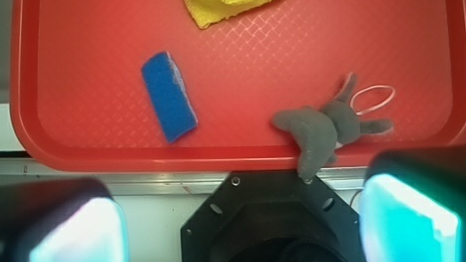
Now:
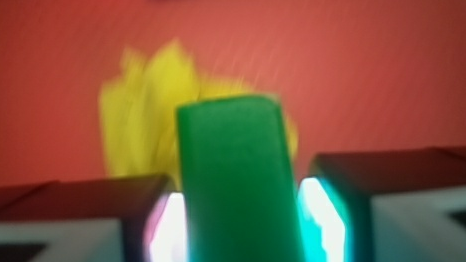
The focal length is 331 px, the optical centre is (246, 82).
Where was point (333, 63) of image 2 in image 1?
out of view
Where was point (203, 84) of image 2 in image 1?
out of view
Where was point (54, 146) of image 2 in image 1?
out of view
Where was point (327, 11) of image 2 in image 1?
out of view
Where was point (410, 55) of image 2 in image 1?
out of view
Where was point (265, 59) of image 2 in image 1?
out of view
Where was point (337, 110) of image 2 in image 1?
out of view
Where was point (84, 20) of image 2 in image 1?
out of view
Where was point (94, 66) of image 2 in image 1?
out of view
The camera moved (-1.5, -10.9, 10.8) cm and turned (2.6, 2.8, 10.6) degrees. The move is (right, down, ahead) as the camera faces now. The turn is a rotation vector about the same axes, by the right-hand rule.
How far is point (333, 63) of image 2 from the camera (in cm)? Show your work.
Same point in image 1: out of view, so can't triangulate
Depth ≈ 20.2 cm
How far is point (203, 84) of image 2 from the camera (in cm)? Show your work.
Same point in image 1: out of view, so can't triangulate
Depth ≈ 19.0 cm
